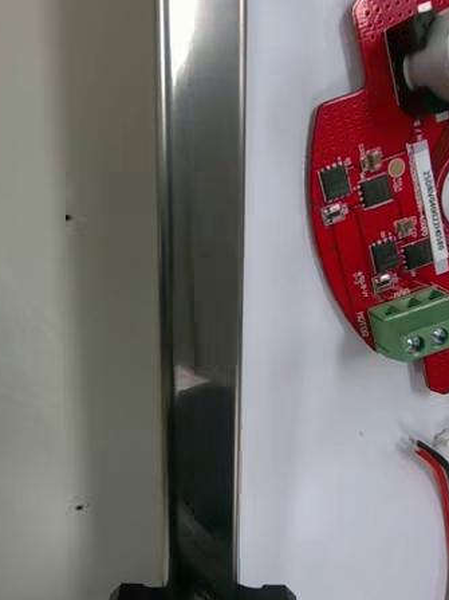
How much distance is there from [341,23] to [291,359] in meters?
0.071

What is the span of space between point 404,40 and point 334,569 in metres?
0.133

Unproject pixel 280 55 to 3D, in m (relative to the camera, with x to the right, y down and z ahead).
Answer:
(0.011, -0.048, 0.109)

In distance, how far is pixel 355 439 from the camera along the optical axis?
13.6 cm

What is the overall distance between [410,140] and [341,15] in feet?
0.100

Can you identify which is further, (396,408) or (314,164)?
(396,408)

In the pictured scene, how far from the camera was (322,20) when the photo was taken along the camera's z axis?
11.0cm

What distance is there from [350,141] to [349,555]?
0.109 m

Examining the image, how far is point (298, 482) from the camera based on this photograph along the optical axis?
0.433 ft

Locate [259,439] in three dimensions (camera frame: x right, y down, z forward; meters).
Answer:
(0.008, 0.034, 0.126)

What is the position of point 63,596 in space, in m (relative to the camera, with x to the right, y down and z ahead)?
(-0.038, 0.071, 0.119)

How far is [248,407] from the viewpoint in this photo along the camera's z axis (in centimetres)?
12.4

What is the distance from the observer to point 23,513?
0.112 m

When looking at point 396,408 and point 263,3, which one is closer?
point 263,3

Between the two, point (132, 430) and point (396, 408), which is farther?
point (396, 408)

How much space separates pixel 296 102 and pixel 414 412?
83mm

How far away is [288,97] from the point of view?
0.364 ft

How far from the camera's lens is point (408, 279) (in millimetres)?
131

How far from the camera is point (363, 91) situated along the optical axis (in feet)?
0.383

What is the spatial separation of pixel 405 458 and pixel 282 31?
109 mm

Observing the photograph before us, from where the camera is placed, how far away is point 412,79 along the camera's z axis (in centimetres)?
11.9
